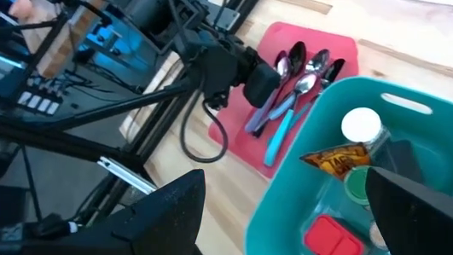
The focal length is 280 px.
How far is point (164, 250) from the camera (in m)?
0.073
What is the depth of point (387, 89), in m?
0.334
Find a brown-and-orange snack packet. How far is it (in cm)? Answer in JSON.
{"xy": [337, 160], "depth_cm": 36.4}
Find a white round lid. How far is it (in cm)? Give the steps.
Position in the image: (362, 124)
Edge pixels: (341, 125), (382, 125)
Apparent size = 382 - 341 = 41 px
Actual size ≈ 4.7 cm
Depth = focal length × actual size / apparent size = 280 × 4.7 / 41 = 32.1 cm
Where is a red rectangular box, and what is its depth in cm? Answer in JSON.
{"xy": [333, 242], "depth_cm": 33.3}
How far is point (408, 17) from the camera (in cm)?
46.3
